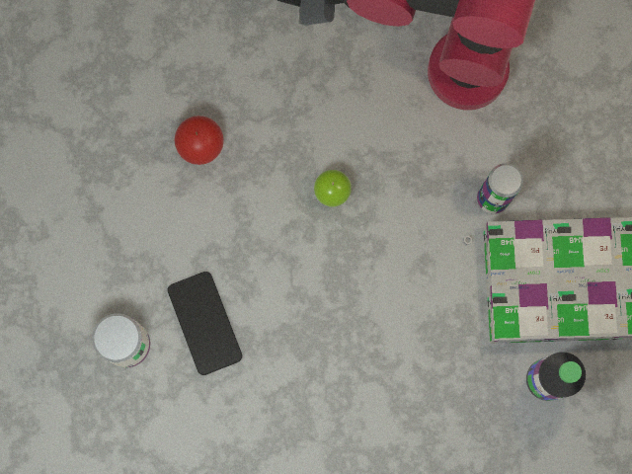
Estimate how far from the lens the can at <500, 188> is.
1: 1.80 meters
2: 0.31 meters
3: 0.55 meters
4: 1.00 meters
1
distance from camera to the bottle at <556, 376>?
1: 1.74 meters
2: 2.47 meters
1
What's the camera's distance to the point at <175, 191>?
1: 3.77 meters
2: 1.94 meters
2
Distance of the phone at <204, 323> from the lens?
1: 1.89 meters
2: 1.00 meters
1
